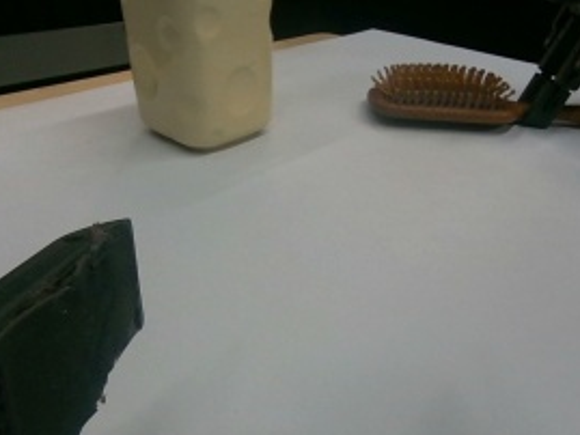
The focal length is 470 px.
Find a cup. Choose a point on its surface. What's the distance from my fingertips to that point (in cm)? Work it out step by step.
Where the fingertips would meet: at (365, 253), depth ≈ 11.4 cm
Cup: at (197, 11), depth ≈ 28.3 cm
Ahead = object depth - fingertip depth = 28.3 - 11.4 = 16.9 cm
Right of the fingertips ≈ -8.7 cm
Down from the fingertips ≈ -13.5 cm
Distance = √(ahead² + right² + down²) = √(16.9² + (-8.7)² + (-13.5)²) = 23.3 cm
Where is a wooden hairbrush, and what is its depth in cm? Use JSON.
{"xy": [447, 93], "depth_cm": 41.1}
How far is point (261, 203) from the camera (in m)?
0.288
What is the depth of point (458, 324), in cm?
21.1
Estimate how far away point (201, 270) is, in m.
0.231
